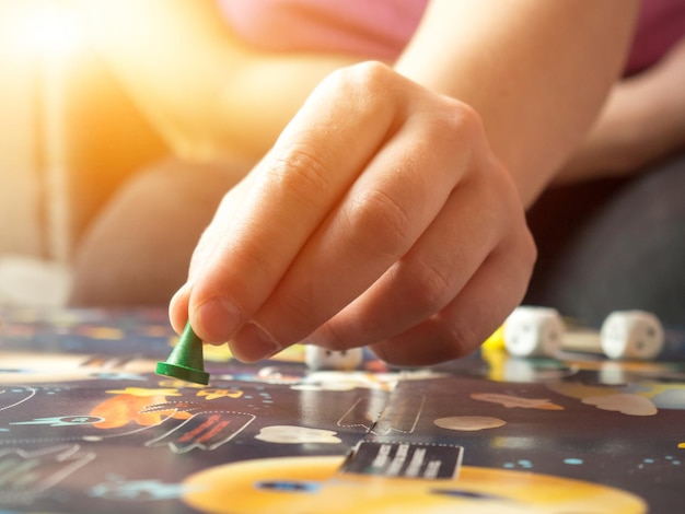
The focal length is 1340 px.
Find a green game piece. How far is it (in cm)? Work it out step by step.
Pixel: (186, 359)
Edges: (183, 380), (189, 322)
Span in pixels = √((189 − 183)² + (380 − 322)²) = 58 px
True span ≈ 1.3 cm
Depth = focal length × true span / span in pixels = 1340 × 1.3 / 58 = 30.0 cm
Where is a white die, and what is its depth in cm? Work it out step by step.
Pixel: (631, 335)
Edges: (600, 334), (662, 336)
Span in pixels = √((662 − 600)² + (336 − 334)²) = 62 px
True span ≈ 2.0 cm
Depth = focal length × true span / span in pixels = 1340 × 2.0 / 62 = 43.2 cm
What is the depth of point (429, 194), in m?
0.30
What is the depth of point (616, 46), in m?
0.46
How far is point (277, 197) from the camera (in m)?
0.29
